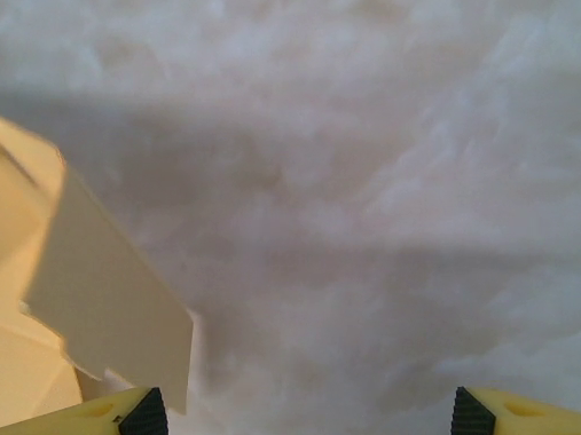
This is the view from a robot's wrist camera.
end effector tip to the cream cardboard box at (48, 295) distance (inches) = 2.5
